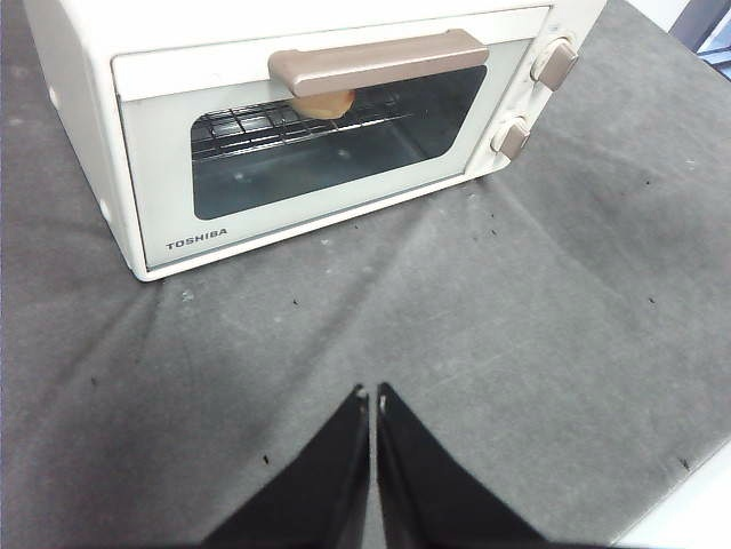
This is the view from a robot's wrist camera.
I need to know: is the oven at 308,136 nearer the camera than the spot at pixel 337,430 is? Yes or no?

No.

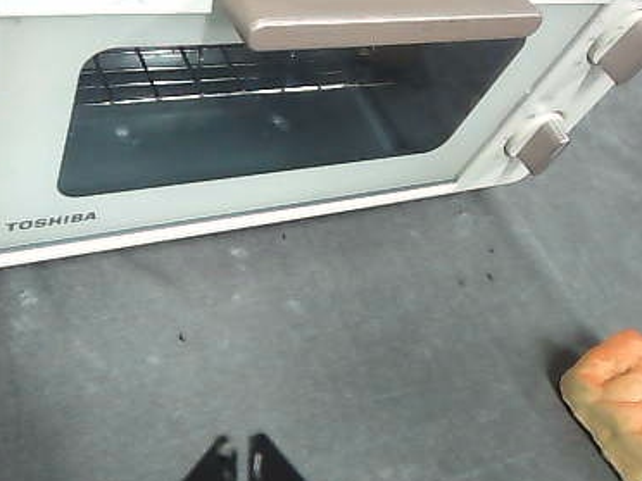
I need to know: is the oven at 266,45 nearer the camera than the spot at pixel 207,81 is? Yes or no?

Yes.

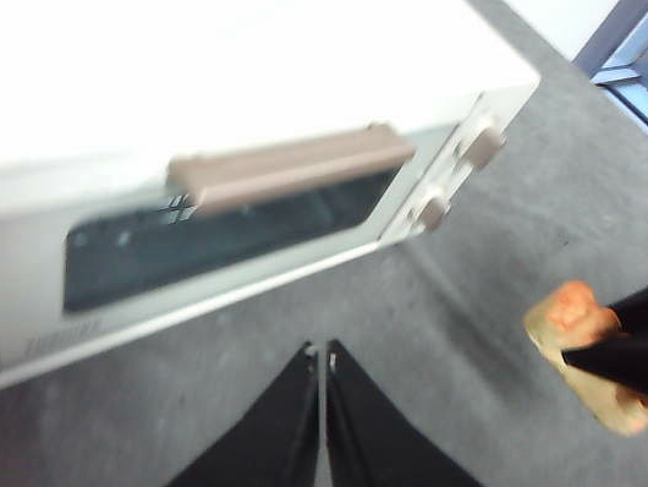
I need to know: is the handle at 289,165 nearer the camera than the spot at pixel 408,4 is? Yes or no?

Yes.

